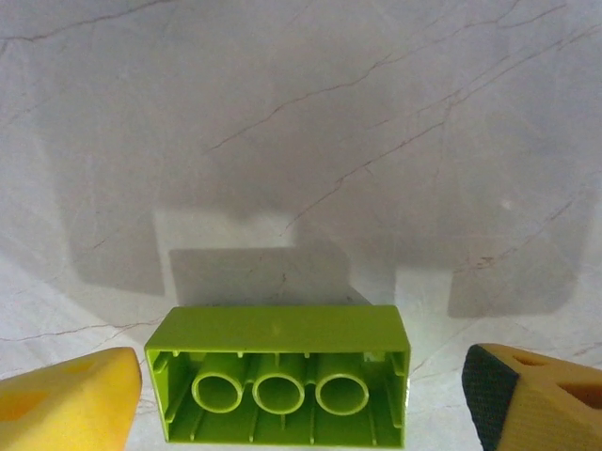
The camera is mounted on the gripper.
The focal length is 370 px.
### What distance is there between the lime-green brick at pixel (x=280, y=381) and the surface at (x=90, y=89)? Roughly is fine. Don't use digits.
ninety millimetres

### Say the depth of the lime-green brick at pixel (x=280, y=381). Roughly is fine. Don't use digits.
ninety-eight millimetres

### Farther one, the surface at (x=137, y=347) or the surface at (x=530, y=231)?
the surface at (x=137, y=347)

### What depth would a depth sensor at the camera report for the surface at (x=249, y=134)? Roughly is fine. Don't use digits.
ninety-three millimetres

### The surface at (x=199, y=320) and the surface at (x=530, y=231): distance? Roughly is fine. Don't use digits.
ninety-one millimetres

